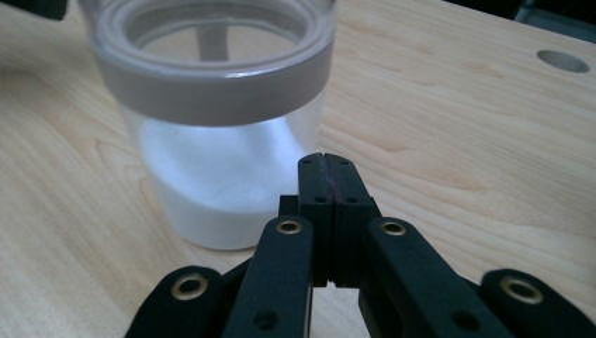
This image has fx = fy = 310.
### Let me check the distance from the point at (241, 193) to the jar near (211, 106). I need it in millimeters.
About 45 mm, straight-line.

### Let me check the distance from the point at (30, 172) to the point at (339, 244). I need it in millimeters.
About 181 mm, straight-line.

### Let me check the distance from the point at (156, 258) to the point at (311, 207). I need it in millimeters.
About 95 mm, straight-line.

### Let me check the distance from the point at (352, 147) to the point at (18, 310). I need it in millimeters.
About 180 mm, straight-line.

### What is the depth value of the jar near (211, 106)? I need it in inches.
Depth: 3 in.

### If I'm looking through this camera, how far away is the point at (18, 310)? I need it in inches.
5 in.

